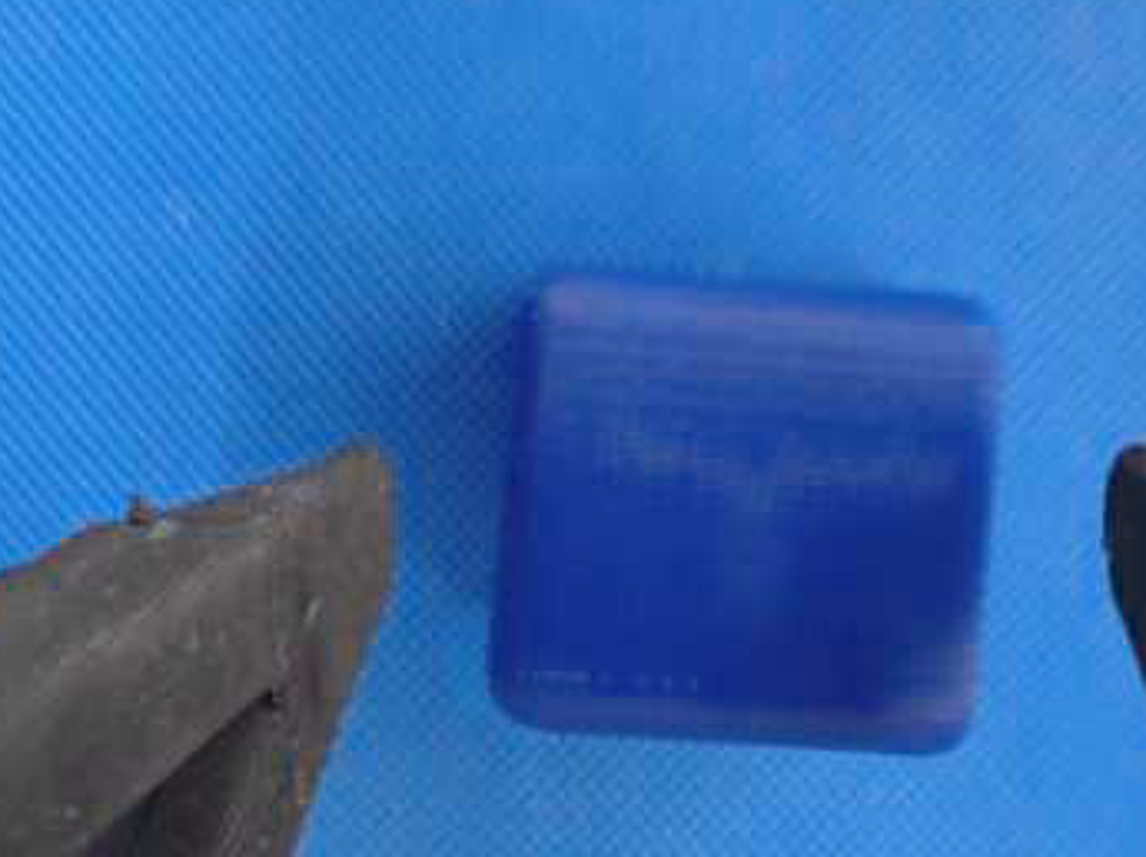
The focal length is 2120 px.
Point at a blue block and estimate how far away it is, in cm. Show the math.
Pixel: (745, 506)
Edges: (502, 496), (986, 526)
Size in the image = sqrt((986 - 502)^2 + (526 - 496)^2) = 485 px
True size ≈ 4.0 cm
Distance from the camera = focal length * true size / size in the image = 2120 * 4.0 / 485 = 17.5 cm
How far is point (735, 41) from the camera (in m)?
0.213
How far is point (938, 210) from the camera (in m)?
0.216
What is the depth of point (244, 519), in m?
0.140
